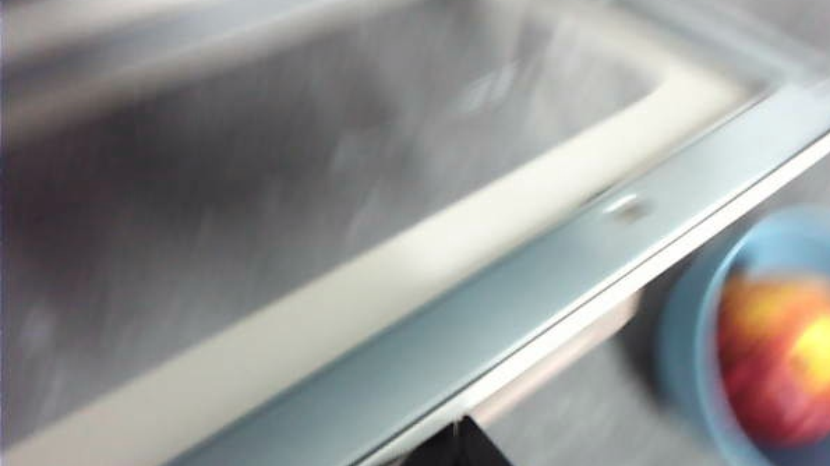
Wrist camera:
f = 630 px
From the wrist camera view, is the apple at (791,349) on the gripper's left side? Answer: no
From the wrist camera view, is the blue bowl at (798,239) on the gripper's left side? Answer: no
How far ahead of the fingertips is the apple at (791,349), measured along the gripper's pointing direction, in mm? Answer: Approx. 125mm.
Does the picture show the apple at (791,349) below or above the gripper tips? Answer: Above.
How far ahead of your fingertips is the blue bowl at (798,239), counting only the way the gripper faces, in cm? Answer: About 17.7cm.
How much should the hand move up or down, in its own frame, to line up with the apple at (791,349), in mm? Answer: Down 44mm.
